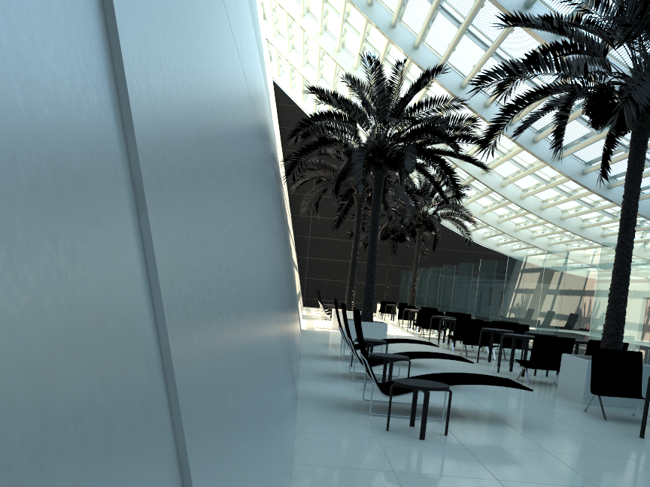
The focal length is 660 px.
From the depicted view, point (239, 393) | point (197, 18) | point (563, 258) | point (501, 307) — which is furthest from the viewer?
point (501, 307)

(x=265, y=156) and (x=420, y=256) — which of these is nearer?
(x=265, y=156)

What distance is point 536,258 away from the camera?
17.4 metres

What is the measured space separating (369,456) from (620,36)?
7553mm

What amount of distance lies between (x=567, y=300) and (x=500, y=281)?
5.33 metres

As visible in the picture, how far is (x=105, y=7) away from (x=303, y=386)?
7.81 meters

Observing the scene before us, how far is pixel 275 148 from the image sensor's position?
18070 millimetres

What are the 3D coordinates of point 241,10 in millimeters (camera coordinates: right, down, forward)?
(-919, -2520, 7851)

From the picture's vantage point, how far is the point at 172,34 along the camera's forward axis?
207 centimetres

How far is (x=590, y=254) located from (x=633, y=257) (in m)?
1.86

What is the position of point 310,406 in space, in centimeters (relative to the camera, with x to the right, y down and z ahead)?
(-17, 186, 732)

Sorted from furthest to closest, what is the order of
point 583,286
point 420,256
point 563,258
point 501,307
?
point 420,256 → point 501,307 → point 563,258 → point 583,286

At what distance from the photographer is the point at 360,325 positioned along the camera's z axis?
7171 mm

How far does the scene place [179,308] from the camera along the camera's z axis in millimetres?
1468

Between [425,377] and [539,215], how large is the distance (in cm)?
2182

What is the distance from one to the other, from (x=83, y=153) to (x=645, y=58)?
933 cm

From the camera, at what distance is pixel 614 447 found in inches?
257

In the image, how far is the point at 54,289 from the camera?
808mm

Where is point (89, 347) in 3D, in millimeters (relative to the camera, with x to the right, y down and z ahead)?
(-325, 142, 893)

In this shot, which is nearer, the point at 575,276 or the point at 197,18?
the point at 197,18

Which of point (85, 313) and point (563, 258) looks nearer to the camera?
point (85, 313)

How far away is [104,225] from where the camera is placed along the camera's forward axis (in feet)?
3.52

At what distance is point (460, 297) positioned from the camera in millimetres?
23722
